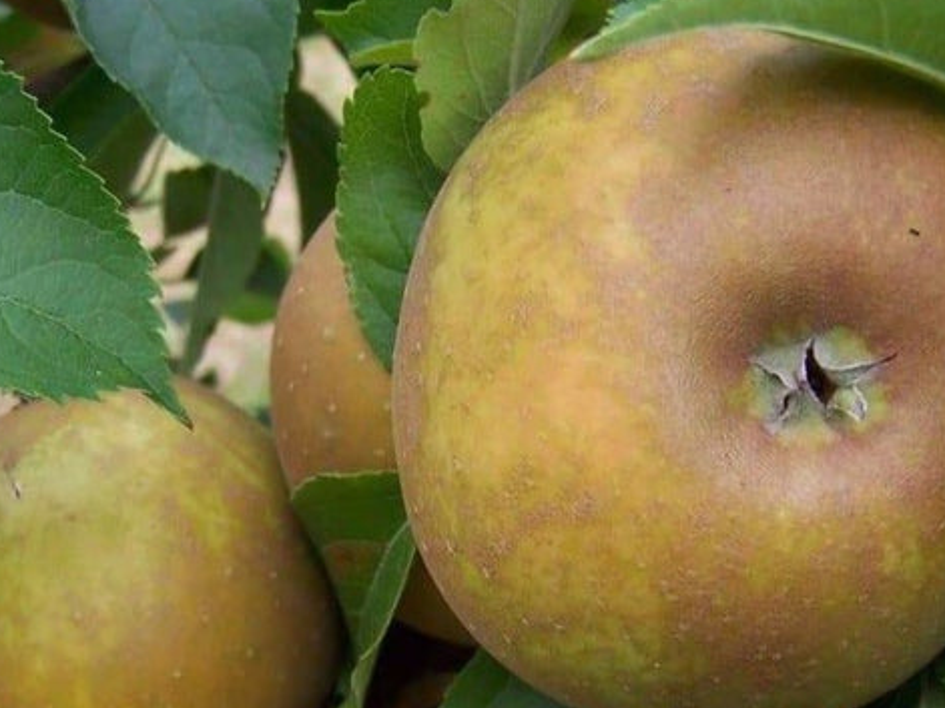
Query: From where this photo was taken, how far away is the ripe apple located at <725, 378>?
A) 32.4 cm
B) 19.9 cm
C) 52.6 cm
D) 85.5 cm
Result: A
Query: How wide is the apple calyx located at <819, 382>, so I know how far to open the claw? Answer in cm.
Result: 1.4 cm
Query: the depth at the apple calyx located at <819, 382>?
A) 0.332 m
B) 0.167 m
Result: A
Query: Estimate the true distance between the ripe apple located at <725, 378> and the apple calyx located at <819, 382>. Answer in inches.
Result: 0.5 in
